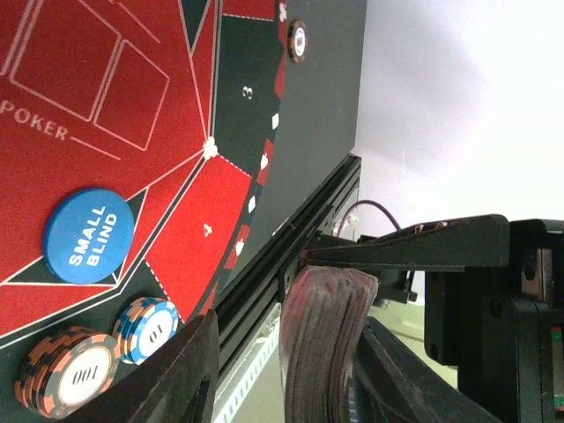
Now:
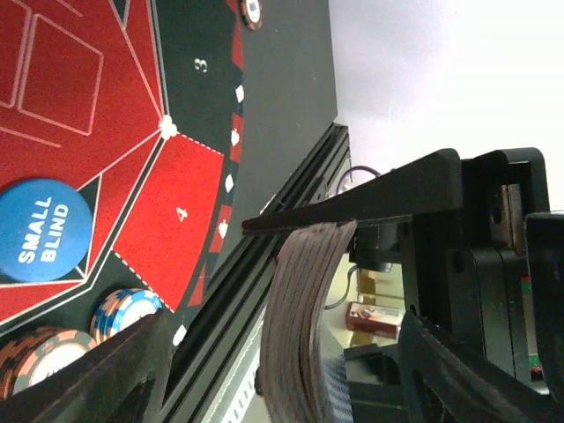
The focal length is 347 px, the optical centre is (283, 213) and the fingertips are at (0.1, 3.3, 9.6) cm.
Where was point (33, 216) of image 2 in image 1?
[87, 222]
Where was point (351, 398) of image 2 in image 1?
out of view
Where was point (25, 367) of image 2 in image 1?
[60, 365]
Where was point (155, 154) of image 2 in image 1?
[195, 172]
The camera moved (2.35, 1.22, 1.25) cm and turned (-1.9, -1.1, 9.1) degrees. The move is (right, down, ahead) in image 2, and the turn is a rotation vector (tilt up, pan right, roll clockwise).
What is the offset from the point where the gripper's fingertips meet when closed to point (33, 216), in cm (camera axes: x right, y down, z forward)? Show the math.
Same point in image 1: (87, 222)
Lens distortion: small
Corrected for the turn = (87, 222) rotated by (1.9, 1.1, -9.1) degrees = (99, 240)
Shift in x = 99 - 33 = 66 px
Pixels from centre = 99 - 283 = -184 px
Depth = (focal length · move right - pixels from centre · move ahead) / shift = (347 · 2.35 - (-184) · 1.25) / 66 = (815.45 - (-230)) / 66 = 1045.45 / 66 = 15.8 cm
Right of the camera ≈ -11.6 cm
Down from the camera ≈ 0.1 cm
Offset = (right, down, depth) - fingertips = (-11.6, 0.1, 15.8) - (0.1, 3.3, 9.6) = (-11.7, -3.2, 6.2) cm
Is that point where the fingertips would close? no
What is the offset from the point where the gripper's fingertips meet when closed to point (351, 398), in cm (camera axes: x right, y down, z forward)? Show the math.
Same point in image 1: out of view, so can't triangulate
Depth ≈ 11.8 cm
Right of the camera = (x - centre x) · depth / focal length = (351 - 283) · 11.8 / 347 = 2.3 cm
Down from the camera = (y - centre y) · depth / focal length = (398 - 213) · 11.8 / 347 = 6.3 cm
Offset = (right, down, depth) - fingertips = (2.3, 6.3, 11.8) - (0.1, 3.3, 9.6) = (2.2, 3.0, 2.2) cm
Is that point where the fingertips would close? no
